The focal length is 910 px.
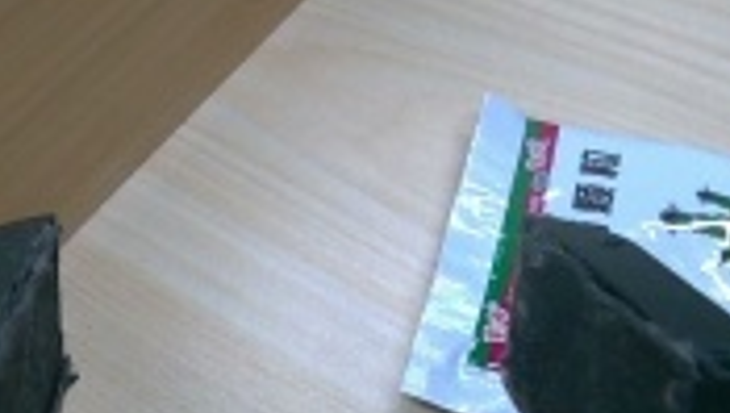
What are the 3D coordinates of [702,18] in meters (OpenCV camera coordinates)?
(0.077, -0.044, 0.227)

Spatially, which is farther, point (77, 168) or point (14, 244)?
point (77, 168)

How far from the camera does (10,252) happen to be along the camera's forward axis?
8.3cm

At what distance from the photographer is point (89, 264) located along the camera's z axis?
0.171 m

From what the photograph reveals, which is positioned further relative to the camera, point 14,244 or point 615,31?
point 615,31

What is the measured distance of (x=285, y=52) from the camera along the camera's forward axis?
0.211 m

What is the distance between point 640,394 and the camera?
79 mm

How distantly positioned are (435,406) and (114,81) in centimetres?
8.3

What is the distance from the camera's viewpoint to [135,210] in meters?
0.180

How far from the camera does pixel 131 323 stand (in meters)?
0.164

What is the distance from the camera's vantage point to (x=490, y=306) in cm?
17.0

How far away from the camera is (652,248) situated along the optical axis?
17.3 centimetres

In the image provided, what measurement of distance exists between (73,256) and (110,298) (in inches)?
0.50

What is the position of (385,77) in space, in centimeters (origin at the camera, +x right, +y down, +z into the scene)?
(0.4, -2.9, 20.8)

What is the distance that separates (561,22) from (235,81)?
7.8 centimetres

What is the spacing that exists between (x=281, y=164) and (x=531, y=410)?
0.105 meters

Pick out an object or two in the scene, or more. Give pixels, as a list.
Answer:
- silver tea sachet [702,273]

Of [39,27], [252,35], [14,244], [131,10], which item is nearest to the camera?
[14,244]
